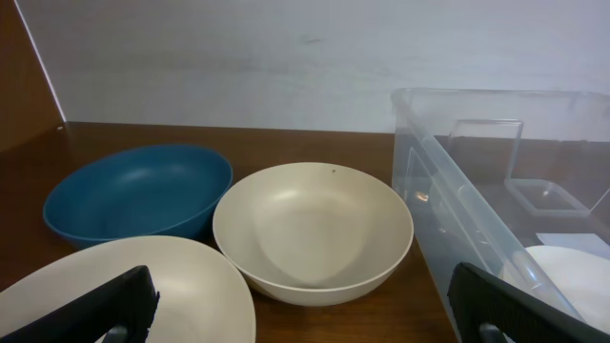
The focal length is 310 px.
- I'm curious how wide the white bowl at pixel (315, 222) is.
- ~18.8cm
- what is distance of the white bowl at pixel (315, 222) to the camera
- ~38.0cm
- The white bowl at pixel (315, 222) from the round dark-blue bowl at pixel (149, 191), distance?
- ~23.8cm
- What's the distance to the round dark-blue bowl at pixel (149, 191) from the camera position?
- ~43.0cm
